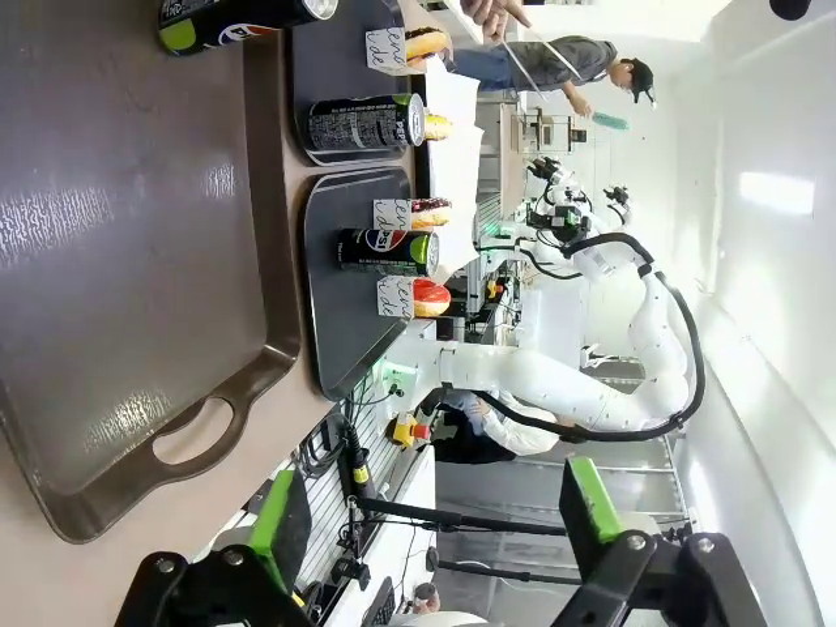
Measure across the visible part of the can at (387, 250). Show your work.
Real size ~ 4.8 cm
Edges: (386, 273), (389, 230)
Size in pixels = sqrt((389 - 386)**2 + (273 - 230)**2) = 43 px
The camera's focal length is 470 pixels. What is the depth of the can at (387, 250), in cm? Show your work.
Distance = focal length * real size / size in pixels = 470 * 4.8 / 43 = 52.5 cm
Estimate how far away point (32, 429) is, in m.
0.192
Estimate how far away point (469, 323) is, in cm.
310.1
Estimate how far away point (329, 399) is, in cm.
53.1
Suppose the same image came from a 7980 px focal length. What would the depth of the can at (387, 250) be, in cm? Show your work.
Distance = focal length * real size / size in pixels = 7980 * 4.8 / 43 = 890.8 cm
